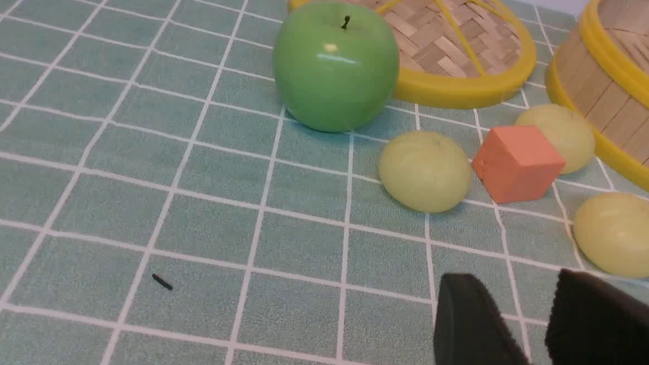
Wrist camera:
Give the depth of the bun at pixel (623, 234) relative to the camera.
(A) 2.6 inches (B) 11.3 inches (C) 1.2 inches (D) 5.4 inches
B
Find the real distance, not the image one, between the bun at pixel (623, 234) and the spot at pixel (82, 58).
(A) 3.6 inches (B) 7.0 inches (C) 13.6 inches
C
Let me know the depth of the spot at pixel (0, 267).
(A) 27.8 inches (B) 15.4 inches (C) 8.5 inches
C
